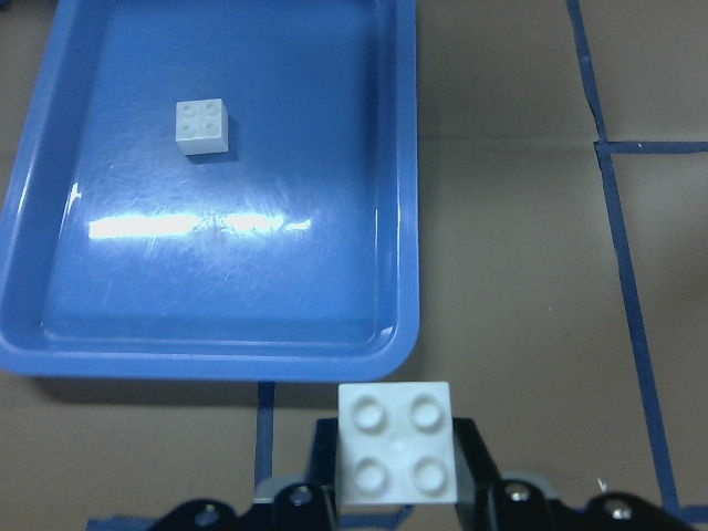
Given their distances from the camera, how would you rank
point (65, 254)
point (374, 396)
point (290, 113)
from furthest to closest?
point (290, 113)
point (65, 254)
point (374, 396)

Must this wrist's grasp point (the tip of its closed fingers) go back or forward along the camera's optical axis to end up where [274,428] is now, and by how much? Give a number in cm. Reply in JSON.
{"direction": "forward", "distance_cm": 15.2}

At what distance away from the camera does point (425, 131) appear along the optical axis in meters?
0.38

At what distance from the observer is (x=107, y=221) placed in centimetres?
35.5

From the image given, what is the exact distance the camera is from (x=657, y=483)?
300 mm

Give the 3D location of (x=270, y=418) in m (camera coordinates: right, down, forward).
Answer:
(-0.055, 0.096, 0.314)

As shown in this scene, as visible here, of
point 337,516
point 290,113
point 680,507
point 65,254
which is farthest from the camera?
point 290,113

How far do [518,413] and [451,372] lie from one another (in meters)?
0.05

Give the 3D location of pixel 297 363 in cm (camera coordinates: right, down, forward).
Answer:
(-3.7, 5.8, 29.4)

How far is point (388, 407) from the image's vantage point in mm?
146

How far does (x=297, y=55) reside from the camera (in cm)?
40.0

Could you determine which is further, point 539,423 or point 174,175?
point 174,175

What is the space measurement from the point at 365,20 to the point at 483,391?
298 millimetres

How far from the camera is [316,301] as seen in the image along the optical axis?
0.34m

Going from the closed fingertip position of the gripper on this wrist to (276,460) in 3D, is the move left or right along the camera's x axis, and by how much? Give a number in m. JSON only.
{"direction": "left", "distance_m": 0.061}

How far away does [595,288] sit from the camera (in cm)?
33.9

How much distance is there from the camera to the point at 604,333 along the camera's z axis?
32.9 centimetres

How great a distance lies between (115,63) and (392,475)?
1.288 ft

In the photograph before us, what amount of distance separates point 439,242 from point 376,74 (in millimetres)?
144

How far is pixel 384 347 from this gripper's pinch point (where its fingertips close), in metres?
0.14

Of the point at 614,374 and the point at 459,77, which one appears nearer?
the point at 614,374

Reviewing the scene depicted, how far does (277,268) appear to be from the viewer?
0.34 m

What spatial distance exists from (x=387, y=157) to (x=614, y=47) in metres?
0.21

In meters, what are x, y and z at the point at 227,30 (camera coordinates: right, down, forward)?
(-0.107, -0.185, 0.408)

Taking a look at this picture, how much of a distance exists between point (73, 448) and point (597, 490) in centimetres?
31.4

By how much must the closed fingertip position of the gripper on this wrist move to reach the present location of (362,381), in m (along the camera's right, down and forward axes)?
(-0.010, 0.008, 0.131)
